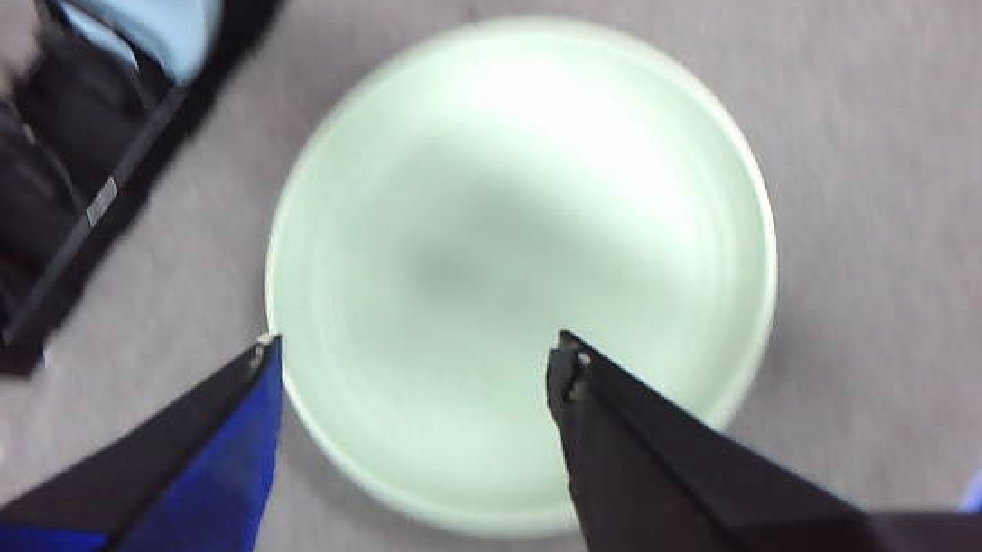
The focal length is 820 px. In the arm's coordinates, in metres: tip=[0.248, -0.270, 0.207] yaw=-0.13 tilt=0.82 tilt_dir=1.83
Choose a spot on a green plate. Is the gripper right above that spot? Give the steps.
Green plate: pixel (531, 177)
Where the gripper would land: (626, 456)
Gap right in the picture ≈ -0.027 m
Gap up in the picture ≈ 0.113 m
Picture right, in the arm's axes = (cos(yaw), sin(yaw)) = (cos(-0.13), sin(-0.13)) = (0.992, -0.130)
Picture up, in the arm's axes = (-sin(yaw), cos(yaw)) = (0.130, 0.992)
Move = gap right · picture right + gap up · picture up = -0.027 · (0.992, -0.130) + 0.113 · (0.130, 0.992) = (-0.012, 0.116) m
New position = tip + move = (0.248, -0.270) + (-0.012, 0.116) = (0.236, -0.154) m
Distance to move = √((-0.012)² + 0.116²) = 0.117 m
Lined up (within 0.02 m)? 0.117 ≥ 0.02, so no
